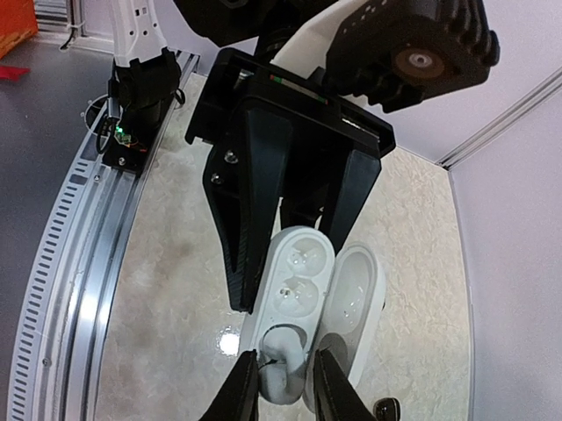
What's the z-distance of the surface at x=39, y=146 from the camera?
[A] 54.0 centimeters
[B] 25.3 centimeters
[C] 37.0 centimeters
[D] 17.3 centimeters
C
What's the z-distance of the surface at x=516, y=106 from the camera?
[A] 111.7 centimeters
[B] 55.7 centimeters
B
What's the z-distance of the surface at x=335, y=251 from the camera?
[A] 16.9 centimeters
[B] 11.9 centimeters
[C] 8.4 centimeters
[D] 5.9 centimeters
B
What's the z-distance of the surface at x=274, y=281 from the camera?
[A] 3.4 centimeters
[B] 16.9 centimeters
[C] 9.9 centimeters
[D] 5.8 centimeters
C
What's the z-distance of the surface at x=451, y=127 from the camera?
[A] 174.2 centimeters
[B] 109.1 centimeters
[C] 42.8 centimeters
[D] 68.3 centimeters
D
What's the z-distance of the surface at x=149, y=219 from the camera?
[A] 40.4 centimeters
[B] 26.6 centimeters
A
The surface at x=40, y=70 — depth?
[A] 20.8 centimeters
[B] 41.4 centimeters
B
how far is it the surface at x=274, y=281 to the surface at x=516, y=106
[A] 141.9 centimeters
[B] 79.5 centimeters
B
